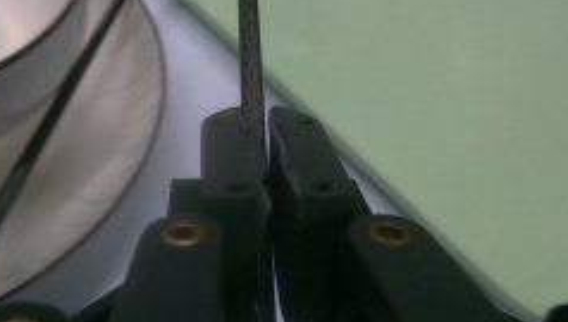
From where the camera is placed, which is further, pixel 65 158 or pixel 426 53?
pixel 426 53

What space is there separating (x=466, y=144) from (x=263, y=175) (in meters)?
0.179

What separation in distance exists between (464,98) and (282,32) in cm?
9.1

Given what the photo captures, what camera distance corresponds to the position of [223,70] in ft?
0.768

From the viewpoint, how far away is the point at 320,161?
0.088 m

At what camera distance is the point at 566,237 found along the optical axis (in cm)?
23.4

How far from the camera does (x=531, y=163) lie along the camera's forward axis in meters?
0.249

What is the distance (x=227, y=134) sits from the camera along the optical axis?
0.311 feet

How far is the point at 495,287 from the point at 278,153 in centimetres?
15.0

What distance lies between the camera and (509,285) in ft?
0.705

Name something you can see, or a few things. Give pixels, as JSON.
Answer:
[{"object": "black chopstick", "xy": [249, 13]}]

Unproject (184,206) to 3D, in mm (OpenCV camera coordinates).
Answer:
(-16, 7, 80)

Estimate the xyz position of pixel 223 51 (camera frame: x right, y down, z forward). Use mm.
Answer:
(-29, -52, 239)

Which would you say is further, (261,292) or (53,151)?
(53,151)

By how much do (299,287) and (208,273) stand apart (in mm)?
21

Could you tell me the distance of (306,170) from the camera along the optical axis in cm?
8.5

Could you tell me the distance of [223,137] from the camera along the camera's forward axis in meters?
0.094

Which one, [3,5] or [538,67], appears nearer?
[3,5]
